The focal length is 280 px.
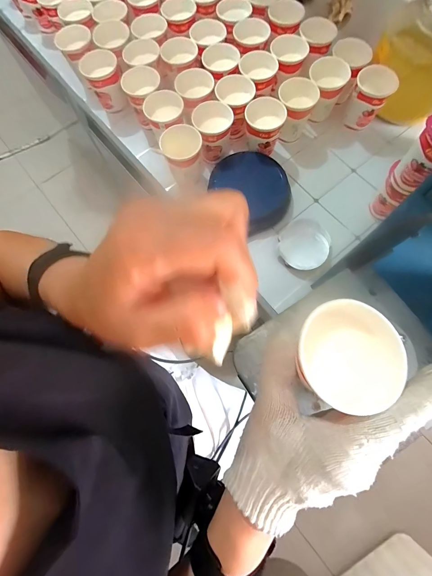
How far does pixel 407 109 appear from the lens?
0.53 m

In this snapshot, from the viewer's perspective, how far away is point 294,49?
0.51 meters

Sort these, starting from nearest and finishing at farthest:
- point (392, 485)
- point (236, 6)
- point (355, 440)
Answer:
point (355, 440) → point (236, 6) → point (392, 485)

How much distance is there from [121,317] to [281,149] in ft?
1.65

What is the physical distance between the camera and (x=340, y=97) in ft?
1.79

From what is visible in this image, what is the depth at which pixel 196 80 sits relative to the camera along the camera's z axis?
0.49 m

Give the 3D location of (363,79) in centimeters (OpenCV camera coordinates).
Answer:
(25.8, -36.4, 48.0)

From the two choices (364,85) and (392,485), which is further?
(392,485)

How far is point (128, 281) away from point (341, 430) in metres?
0.16

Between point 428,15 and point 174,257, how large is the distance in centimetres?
66.9

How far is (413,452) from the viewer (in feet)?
3.70

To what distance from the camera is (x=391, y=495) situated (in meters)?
1.07

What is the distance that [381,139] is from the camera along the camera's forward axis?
549 mm

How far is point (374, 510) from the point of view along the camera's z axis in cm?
105.8

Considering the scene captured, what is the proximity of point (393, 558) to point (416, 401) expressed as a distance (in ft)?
3.85

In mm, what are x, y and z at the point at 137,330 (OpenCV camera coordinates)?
(-40, 22, 140)

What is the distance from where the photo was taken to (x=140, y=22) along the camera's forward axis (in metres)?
0.54

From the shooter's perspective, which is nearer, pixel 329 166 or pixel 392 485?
pixel 329 166

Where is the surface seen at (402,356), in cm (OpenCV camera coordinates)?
(11.7, 4.3, 17.2)

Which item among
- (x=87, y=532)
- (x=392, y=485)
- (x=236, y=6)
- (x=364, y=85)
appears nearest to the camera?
(x=87, y=532)

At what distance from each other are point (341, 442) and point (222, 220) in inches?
5.97

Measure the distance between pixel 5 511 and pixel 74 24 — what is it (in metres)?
0.75

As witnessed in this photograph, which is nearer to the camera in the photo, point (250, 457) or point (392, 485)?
point (250, 457)
